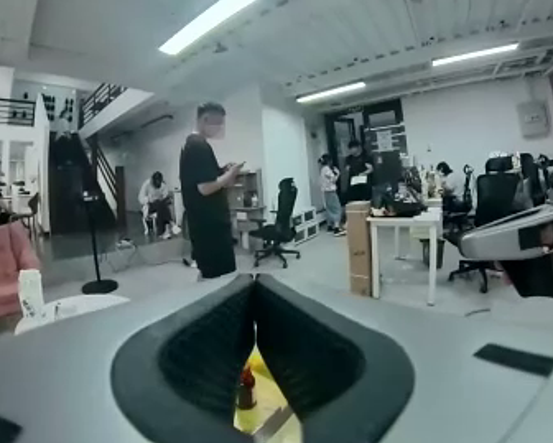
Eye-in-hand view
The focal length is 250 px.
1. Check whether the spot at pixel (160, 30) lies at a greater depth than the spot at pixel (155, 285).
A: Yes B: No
B
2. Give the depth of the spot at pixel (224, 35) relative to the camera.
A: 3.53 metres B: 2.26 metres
B
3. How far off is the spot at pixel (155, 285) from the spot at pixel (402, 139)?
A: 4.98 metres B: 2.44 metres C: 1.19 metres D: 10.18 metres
A
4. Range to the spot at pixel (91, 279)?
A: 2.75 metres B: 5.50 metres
A
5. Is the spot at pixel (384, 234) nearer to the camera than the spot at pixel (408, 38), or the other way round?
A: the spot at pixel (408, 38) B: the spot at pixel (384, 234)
A
